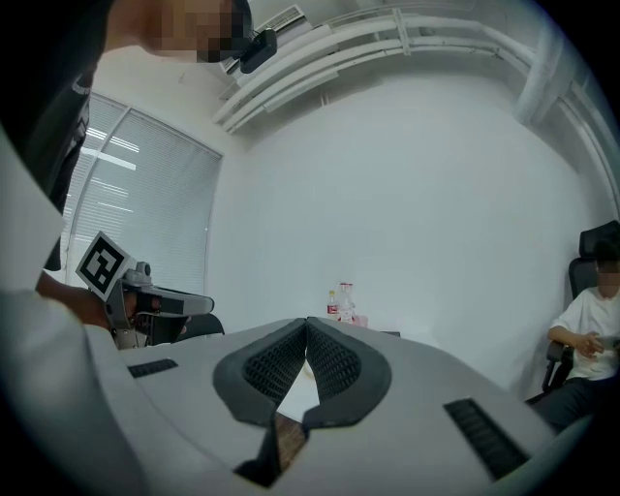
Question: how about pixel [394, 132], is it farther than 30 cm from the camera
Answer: yes

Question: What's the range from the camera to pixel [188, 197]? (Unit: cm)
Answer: around 110.6 cm

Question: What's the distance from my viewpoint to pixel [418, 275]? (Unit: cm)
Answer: around 64.0 cm

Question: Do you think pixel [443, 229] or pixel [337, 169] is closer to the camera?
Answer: pixel [443, 229]

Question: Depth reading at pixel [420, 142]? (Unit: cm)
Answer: around 68.6 cm

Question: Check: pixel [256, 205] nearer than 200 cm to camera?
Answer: yes

